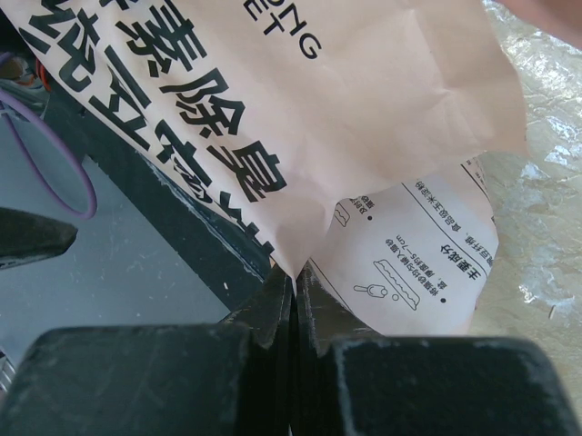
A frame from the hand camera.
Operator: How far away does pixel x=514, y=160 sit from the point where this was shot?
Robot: 20.5 cm from the camera.
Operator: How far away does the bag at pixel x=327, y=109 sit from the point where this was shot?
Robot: 11.2 cm from the camera.
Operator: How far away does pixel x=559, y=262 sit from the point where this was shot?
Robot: 20.8 cm from the camera.
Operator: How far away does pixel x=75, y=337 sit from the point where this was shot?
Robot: 3.4 cm from the camera.
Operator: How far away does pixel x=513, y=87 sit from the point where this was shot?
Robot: 9.4 cm from the camera.
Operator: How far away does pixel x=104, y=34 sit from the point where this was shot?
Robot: 11.5 cm from the camera.
